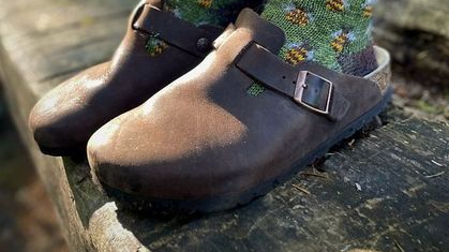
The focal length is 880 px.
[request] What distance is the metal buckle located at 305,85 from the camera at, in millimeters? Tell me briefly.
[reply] From the viewpoint of this photo, the metal buckle located at 305,85 is 643 mm away.
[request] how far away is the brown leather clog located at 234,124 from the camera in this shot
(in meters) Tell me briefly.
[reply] The brown leather clog located at 234,124 lies at roughly 0.618 m from the camera.
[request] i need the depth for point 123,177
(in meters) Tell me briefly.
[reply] The range from the camera to point 123,177 is 0.602 m.
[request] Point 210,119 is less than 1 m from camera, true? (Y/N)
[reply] Y
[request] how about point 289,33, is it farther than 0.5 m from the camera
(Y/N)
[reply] Y
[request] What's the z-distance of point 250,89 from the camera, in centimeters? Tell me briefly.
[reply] Along the camera's viewing axis, point 250,89 is 63.4 cm out.
